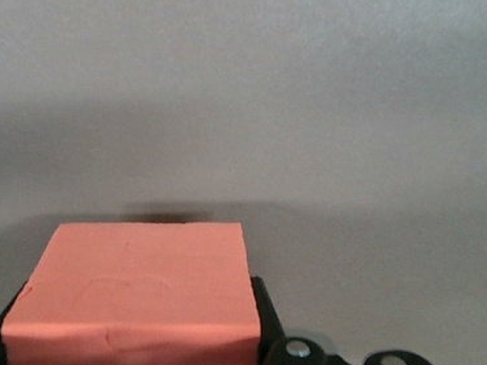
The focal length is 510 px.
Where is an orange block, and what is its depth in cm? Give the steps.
Pixel: (131, 326)
Endpoints: (3, 324), (259, 324)
Apparent span = 259 - 3 = 256 px
Real span ≈ 6.2 cm
Distance from the camera = focal length * real span / apparent span = 510 * 6.2 / 256 = 12.4 cm
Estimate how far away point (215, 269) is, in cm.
14.6
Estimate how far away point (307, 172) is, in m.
0.201
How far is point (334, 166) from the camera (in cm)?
20.1
